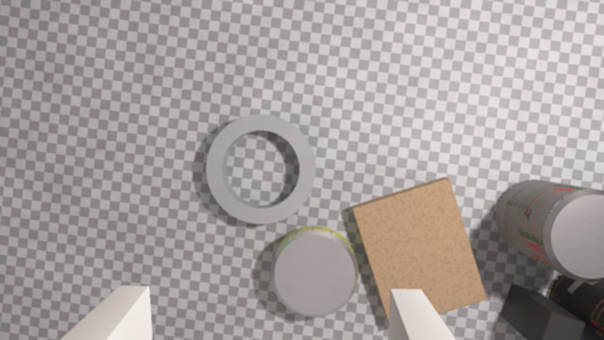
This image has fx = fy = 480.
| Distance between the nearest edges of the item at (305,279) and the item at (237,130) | 17 mm |
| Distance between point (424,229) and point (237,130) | 205 mm |
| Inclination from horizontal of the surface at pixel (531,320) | 90° |
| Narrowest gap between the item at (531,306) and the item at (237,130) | 224 mm |
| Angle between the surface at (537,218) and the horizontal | 90° |
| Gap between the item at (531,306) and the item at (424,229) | 26 mm |
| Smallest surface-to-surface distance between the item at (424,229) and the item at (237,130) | 44 mm |
